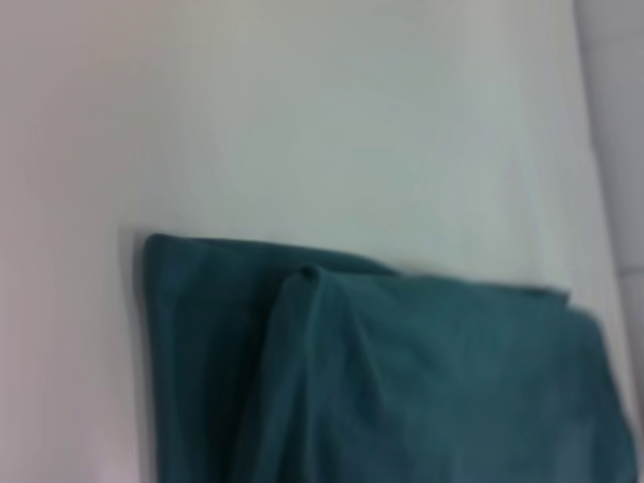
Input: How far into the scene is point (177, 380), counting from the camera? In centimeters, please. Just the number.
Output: 20.7
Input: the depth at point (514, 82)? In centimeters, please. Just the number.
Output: 64.1
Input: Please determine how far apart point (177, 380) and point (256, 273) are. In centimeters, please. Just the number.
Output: 5.7
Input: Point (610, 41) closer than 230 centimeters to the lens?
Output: Yes.
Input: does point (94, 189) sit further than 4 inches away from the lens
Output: Yes.
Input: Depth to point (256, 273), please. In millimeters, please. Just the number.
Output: 246
